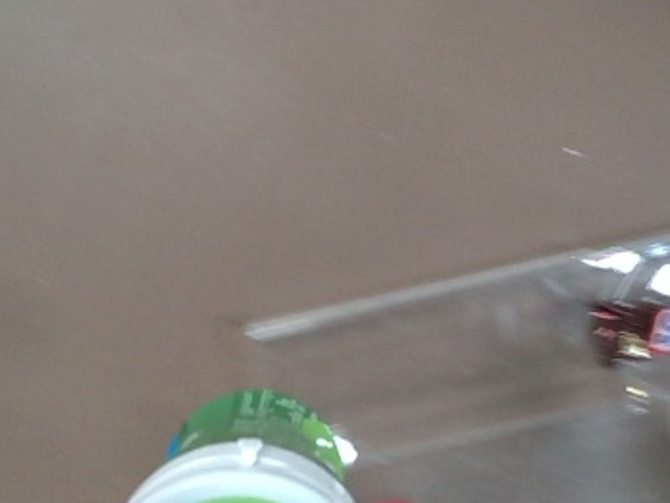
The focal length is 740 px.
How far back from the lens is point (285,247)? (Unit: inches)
19.6
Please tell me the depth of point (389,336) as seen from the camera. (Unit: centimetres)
49.9
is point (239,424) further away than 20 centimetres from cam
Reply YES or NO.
NO
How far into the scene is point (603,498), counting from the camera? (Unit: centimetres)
50.2
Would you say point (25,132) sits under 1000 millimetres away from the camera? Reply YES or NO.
YES
